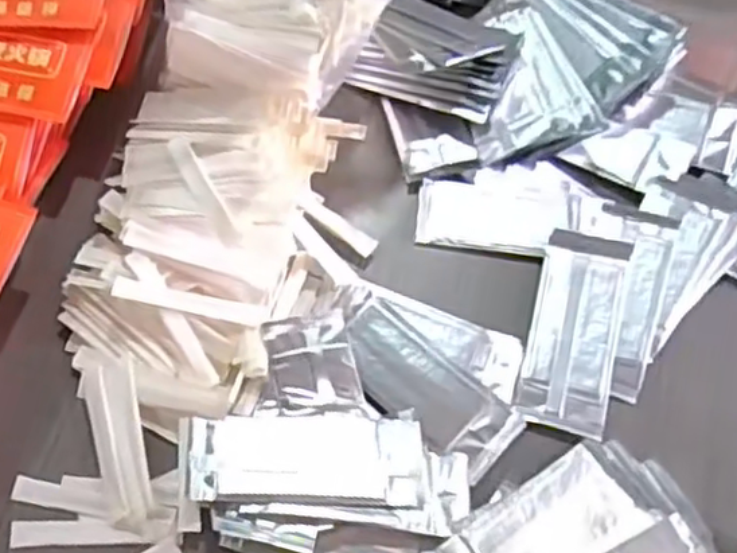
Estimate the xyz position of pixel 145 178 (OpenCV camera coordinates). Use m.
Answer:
(-0.138, -0.061, 0.507)

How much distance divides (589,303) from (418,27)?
0.23 m

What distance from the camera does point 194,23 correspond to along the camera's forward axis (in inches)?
20.26

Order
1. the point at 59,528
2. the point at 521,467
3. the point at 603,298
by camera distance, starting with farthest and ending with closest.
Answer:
1. the point at 603,298
2. the point at 521,467
3. the point at 59,528

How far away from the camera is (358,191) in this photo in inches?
22.27

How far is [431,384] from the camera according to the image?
493 mm

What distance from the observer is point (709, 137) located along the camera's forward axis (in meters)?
0.60

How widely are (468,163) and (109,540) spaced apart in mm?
332

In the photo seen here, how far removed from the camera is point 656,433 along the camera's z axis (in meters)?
0.50

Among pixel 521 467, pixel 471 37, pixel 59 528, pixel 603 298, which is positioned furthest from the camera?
pixel 471 37

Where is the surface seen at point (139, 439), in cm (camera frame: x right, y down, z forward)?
(-12.7, 9.0, 44.9)

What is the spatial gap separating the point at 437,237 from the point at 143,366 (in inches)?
8.02

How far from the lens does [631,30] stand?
60.5 centimetres

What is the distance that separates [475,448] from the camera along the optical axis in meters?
0.47

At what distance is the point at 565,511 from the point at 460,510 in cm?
5.3

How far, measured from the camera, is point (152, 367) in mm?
467

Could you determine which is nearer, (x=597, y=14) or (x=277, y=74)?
(x=277, y=74)

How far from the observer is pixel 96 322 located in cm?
47.9

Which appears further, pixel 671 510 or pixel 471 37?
pixel 471 37

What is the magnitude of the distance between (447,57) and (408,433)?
25.6cm

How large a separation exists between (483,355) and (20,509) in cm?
27.8

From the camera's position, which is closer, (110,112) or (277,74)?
(277,74)

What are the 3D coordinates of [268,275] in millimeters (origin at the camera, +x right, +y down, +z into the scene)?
(-60, -1, 492)
